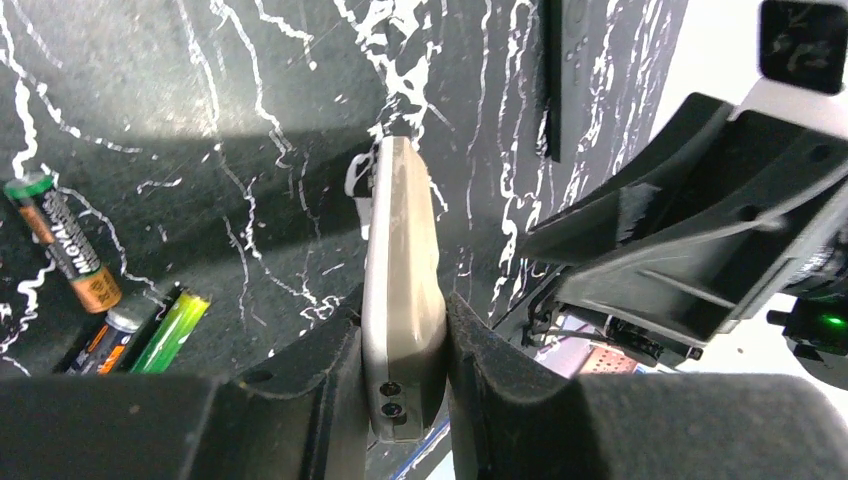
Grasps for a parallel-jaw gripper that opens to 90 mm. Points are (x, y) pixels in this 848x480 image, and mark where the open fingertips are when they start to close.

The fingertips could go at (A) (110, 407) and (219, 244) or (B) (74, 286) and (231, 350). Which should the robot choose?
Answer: A

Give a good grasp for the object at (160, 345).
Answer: [[127, 413], [210, 235]]

